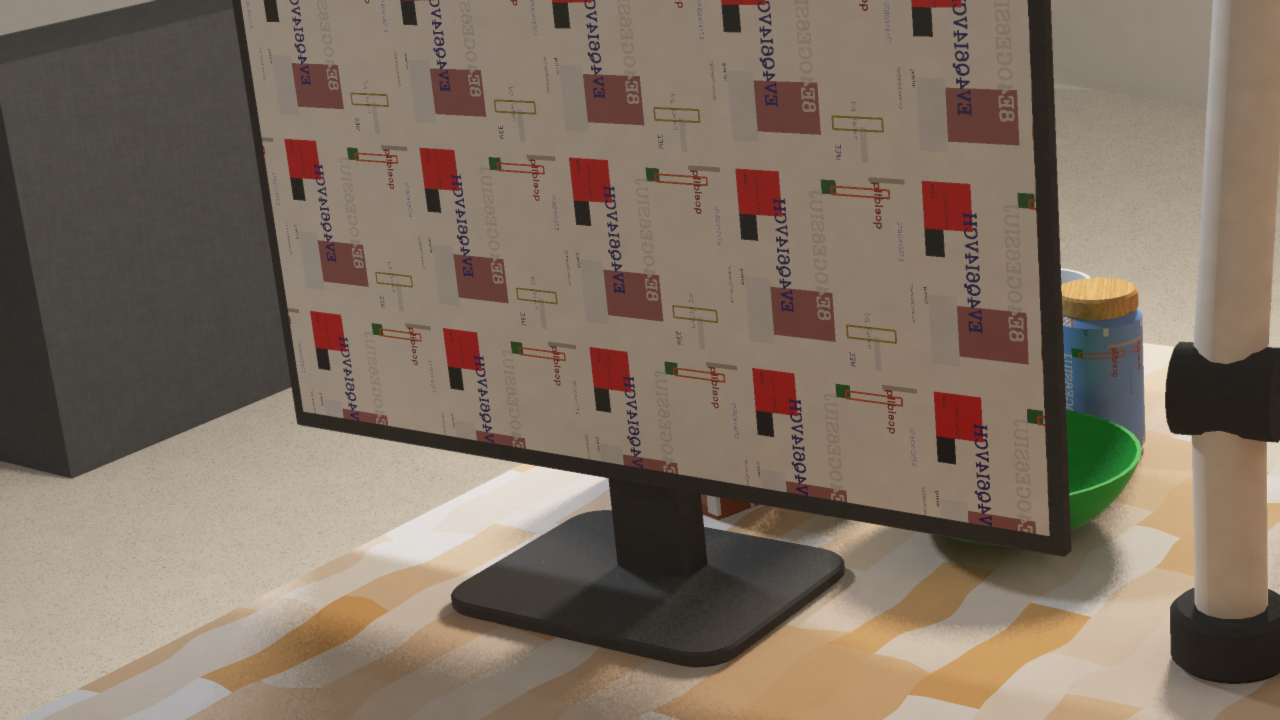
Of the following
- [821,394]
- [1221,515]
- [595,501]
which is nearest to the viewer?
[1221,515]

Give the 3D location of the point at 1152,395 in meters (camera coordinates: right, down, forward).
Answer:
(0.395, 0.027, 1.670)

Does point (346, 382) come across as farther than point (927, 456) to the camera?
Yes

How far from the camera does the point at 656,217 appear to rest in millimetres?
1309

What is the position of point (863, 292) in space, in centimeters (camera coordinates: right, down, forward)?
(12.8, -3.9, 123.8)

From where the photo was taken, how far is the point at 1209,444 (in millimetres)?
1186

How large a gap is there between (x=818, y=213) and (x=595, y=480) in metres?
0.432

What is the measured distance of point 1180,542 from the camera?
1.403m

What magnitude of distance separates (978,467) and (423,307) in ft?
1.358

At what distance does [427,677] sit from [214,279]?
10.031ft

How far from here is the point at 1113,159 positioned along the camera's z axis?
18.541 feet

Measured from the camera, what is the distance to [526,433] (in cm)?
142.9

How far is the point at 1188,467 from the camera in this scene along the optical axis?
152.4 centimetres

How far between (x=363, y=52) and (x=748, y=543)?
41.1 centimetres

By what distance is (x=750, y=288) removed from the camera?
4.213ft

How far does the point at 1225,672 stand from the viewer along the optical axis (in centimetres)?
120.9

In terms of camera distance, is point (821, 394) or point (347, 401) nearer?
point (821, 394)
